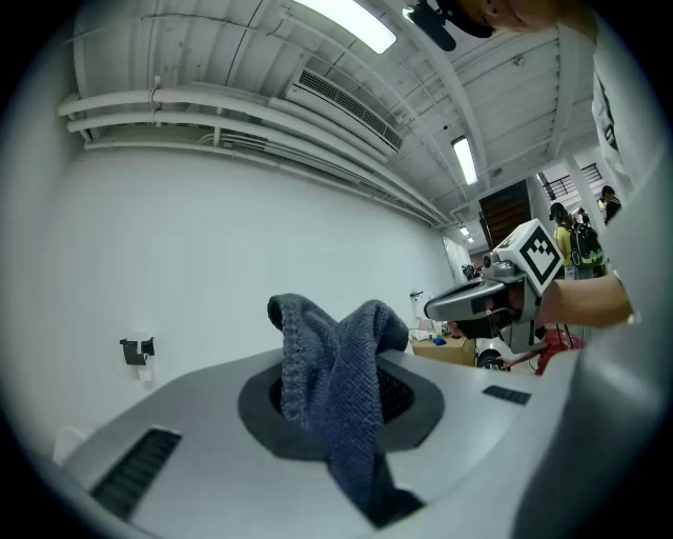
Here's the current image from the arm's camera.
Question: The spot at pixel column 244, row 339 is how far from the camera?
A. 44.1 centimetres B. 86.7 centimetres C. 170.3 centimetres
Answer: B. 86.7 centimetres

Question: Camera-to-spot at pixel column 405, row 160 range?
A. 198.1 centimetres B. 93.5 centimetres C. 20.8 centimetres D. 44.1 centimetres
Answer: A. 198.1 centimetres

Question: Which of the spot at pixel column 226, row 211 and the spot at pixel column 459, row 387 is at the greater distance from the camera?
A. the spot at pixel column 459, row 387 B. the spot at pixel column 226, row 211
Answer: B. the spot at pixel column 226, row 211

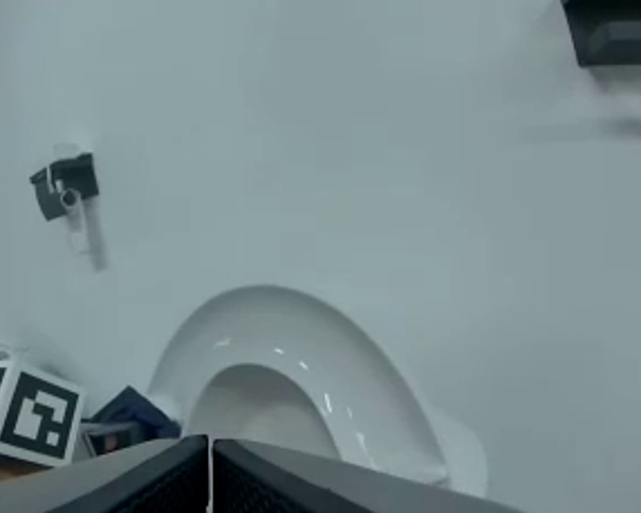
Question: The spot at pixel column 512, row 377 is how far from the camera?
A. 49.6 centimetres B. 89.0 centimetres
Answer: A. 49.6 centimetres

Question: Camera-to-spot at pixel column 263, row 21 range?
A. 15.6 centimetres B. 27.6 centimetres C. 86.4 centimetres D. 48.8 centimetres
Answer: D. 48.8 centimetres

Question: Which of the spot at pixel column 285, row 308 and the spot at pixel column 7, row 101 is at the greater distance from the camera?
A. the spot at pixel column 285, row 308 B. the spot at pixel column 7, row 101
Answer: B. the spot at pixel column 7, row 101

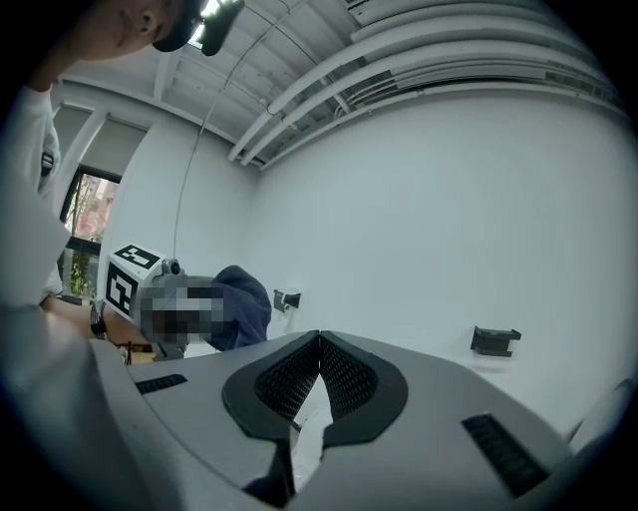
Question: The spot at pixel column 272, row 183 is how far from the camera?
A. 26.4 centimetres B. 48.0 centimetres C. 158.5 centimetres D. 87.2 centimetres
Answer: C. 158.5 centimetres

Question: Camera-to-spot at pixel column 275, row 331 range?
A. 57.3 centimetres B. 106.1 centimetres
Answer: B. 106.1 centimetres

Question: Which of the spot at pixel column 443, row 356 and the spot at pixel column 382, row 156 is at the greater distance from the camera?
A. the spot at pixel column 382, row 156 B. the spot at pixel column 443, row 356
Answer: A. the spot at pixel column 382, row 156

